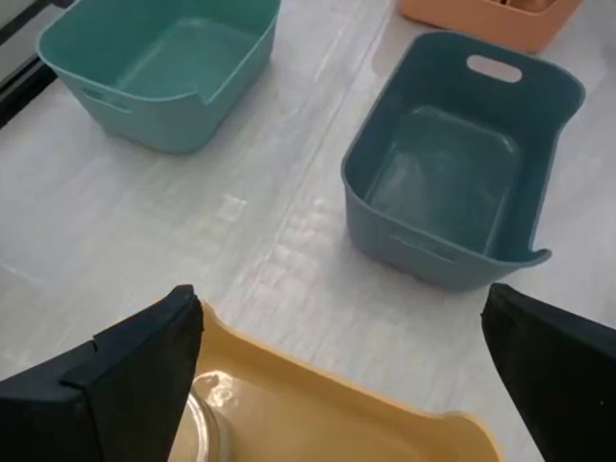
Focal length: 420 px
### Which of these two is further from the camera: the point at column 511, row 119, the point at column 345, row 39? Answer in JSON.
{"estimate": "point at column 345, row 39"}

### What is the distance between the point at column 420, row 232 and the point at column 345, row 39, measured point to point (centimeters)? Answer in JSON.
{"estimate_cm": 30.5}

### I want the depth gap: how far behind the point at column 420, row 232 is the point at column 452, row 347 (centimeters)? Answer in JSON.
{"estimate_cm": 4.4}

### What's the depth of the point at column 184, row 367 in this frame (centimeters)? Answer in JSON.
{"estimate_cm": 9.1}

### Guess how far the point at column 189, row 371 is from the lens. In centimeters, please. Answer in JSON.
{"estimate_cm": 9.4}

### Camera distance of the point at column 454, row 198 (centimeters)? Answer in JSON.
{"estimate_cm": 36.2}

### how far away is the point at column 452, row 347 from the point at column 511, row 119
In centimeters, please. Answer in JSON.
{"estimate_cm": 21.8}

